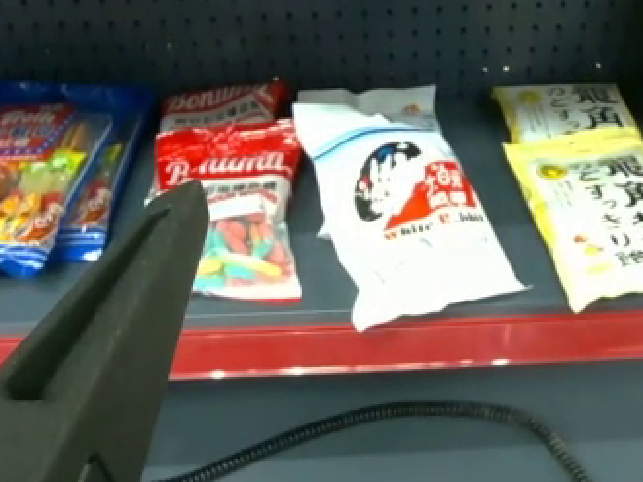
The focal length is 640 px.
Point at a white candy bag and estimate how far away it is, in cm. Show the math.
Position in the image: (417, 246)
Edges: (326, 218), (464, 177)
Size in pixels = sqrt((464 - 326)^2 + (218 - 177)^2) = 144 px
Actual size: about 11.0 cm
Depth = focal length * actual size / size in pixels = 640 * 11.0 / 144 = 48.9 cm
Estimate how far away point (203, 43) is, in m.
0.59
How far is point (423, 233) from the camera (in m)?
0.47
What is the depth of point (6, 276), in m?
0.48
